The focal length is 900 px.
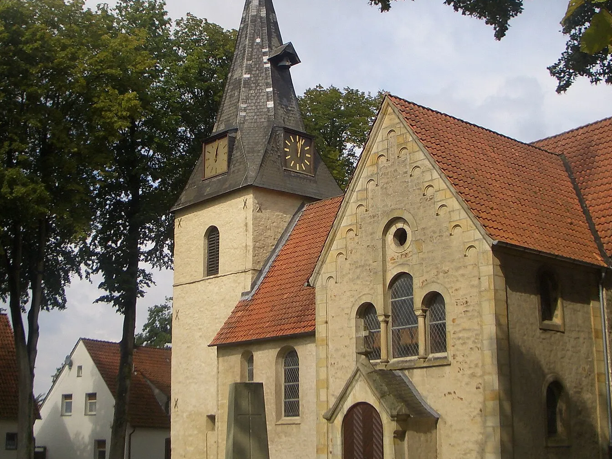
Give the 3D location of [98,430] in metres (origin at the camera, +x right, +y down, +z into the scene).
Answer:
(-10.42, 10.07, 45.08)

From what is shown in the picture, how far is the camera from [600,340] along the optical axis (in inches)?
797

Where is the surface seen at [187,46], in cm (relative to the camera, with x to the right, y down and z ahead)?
(-493, -760, 3698)

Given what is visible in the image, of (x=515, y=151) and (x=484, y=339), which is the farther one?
(x=515, y=151)

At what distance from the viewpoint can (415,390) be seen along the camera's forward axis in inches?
764

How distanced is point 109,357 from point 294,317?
80.3 feet

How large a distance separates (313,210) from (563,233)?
10866 mm

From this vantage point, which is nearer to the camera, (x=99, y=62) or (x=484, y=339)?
(x=484, y=339)

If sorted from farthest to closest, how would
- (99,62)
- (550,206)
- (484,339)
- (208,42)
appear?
(208,42) > (99,62) > (550,206) > (484,339)

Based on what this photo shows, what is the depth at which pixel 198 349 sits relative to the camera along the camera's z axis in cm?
2979

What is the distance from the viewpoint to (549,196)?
71.5 feet

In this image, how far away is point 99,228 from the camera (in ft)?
113

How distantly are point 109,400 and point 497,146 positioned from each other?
28.3m

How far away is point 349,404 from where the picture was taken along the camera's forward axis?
19.9 metres

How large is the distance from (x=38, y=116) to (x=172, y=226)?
8.62m

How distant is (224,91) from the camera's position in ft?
108

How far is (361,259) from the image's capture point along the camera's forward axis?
21244 millimetres

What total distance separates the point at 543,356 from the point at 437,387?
7.68 feet

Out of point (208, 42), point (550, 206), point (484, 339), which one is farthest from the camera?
point (208, 42)

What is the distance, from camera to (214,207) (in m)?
30.7

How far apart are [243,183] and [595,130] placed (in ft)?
36.4

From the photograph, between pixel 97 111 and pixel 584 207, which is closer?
pixel 584 207

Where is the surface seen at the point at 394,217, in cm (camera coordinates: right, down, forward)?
(203, -28, 2066)
